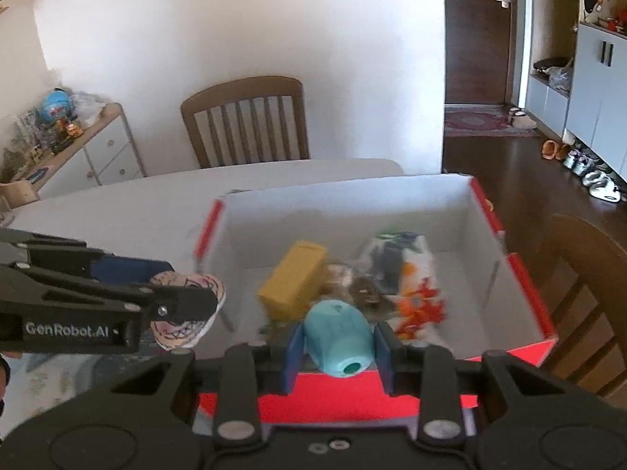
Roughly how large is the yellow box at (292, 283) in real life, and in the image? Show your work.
True size ≈ 7.8 cm
Endpoints: (272, 319), (315, 243)
Size in the image = √((315 - 272)² + (319 - 243)²) = 87 px
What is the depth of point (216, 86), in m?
1.079
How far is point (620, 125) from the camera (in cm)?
142.2
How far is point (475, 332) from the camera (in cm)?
33.1
